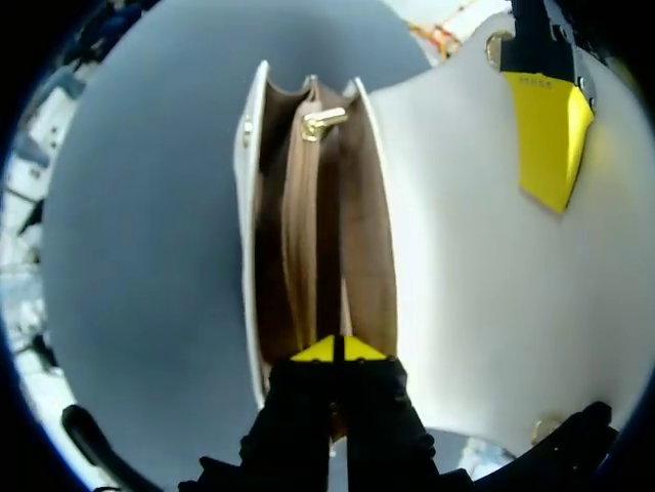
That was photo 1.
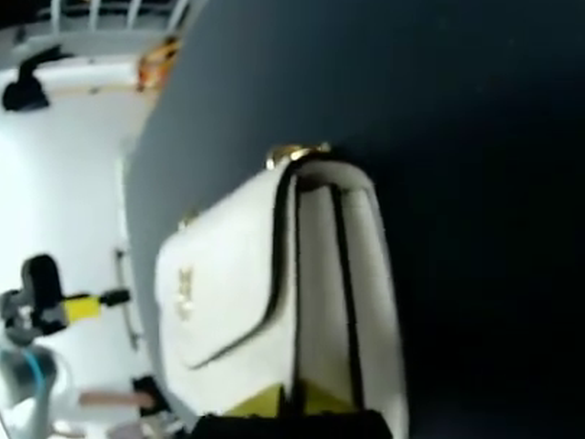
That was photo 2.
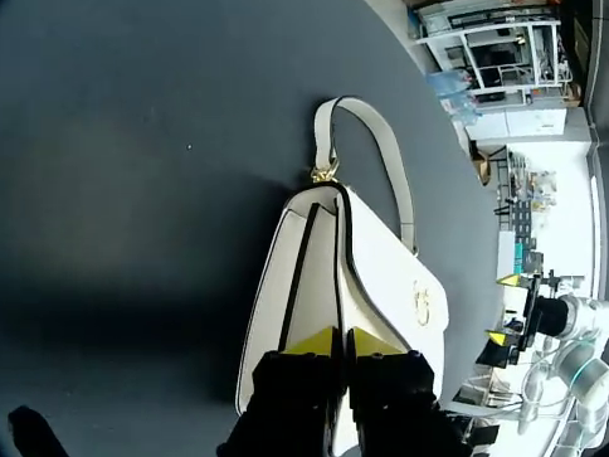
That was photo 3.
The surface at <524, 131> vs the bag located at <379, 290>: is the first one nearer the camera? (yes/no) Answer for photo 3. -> No.
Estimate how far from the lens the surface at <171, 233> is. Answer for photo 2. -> Roughly 0.424 meters.
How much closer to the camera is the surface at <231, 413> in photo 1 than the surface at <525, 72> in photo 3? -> 2.146 meters.
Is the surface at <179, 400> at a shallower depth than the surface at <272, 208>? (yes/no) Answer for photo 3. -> Yes.
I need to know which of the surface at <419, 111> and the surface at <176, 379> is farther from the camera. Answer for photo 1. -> The surface at <419, 111>.
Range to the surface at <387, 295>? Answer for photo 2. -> Roughly 0.126 meters.
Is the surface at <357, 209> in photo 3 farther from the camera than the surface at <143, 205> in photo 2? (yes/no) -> No.
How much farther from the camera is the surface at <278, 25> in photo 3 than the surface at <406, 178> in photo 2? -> 0.044 meters.
